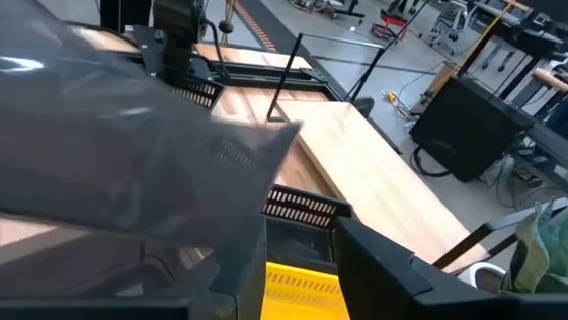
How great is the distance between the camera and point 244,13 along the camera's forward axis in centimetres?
357.5

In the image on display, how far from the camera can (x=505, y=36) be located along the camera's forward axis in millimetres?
2732

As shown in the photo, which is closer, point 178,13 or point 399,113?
point 178,13

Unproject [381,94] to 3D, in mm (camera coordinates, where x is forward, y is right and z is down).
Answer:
(3188, 927, -623)

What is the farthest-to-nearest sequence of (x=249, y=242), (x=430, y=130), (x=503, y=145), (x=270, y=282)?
(x=430, y=130)
(x=503, y=145)
(x=270, y=282)
(x=249, y=242)

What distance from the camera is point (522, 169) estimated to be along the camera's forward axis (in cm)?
274.8

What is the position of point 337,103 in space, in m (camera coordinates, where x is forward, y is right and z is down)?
(0.731, 0.117, -0.123)

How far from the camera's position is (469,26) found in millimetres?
4379

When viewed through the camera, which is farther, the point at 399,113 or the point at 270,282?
the point at 399,113

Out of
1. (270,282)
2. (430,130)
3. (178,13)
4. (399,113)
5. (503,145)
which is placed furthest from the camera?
(399,113)

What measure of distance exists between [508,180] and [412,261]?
318.3 centimetres

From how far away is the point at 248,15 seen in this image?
3573mm

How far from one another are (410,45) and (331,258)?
15.273 feet

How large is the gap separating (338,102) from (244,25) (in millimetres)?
2900

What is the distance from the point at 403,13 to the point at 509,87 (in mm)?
2901

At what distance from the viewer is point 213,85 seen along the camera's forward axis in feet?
2.029

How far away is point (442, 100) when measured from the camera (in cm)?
242.9

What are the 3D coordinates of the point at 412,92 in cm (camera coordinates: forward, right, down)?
(346.5, 133.2, -69.7)

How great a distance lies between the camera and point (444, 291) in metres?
0.059

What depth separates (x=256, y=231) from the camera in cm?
8.9

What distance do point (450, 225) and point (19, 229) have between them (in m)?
0.601

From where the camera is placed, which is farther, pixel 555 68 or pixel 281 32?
pixel 281 32

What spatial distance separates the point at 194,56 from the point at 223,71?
8.7cm
